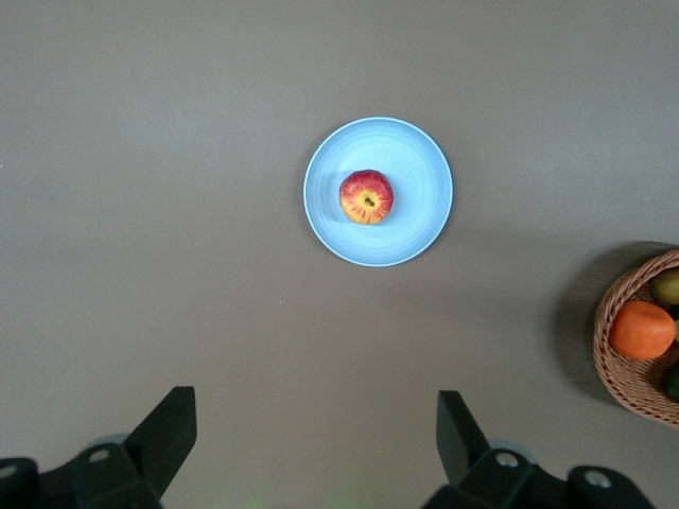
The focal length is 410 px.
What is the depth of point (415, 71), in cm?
54.3
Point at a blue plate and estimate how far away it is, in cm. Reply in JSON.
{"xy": [393, 147], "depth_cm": 55.5}
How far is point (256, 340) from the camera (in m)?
0.631
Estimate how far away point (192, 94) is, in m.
0.564
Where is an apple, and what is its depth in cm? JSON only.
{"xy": [366, 195], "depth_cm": 51.4}
